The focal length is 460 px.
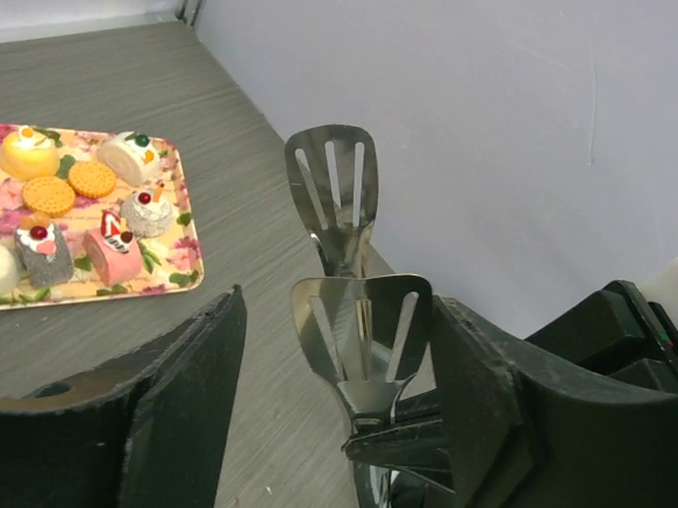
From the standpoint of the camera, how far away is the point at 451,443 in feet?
0.401

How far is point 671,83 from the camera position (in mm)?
444

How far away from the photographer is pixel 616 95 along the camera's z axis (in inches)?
18.74

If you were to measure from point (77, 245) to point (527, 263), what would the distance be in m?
0.556

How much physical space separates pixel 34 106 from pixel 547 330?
23.87 inches

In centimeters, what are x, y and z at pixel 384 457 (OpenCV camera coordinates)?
(1.9, 8.5, 18.9)

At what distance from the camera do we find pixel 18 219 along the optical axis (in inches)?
18.38

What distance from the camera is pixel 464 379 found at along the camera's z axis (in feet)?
0.356

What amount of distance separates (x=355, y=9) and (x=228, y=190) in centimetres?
29.4

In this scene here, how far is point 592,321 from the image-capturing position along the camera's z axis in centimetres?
16.7

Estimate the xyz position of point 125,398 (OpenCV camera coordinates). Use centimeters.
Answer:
(-3.2, 2.2, 6.9)

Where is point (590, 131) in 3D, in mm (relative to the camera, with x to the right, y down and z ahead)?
(285, -138, 507)

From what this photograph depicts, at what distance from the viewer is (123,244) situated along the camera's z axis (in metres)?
0.458

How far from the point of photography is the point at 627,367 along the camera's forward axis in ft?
0.502

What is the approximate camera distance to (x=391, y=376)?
158 mm

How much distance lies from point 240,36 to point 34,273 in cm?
49.5

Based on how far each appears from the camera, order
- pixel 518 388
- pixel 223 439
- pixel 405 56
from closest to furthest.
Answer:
pixel 518 388 → pixel 223 439 → pixel 405 56

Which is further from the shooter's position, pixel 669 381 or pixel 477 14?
pixel 477 14

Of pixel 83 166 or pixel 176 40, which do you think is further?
pixel 176 40

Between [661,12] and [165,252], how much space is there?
1.867ft

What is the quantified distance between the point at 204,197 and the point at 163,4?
1.204 feet

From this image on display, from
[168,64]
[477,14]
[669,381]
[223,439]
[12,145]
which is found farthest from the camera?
[168,64]
